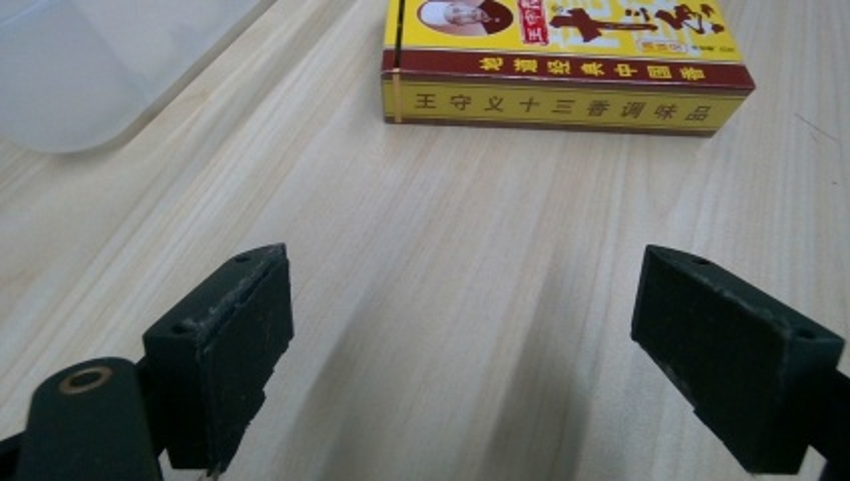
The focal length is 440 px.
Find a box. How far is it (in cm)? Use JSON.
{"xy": [624, 65], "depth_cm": 14.0}
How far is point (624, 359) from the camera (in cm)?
12.0
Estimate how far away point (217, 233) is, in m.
0.136
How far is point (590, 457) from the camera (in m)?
0.109
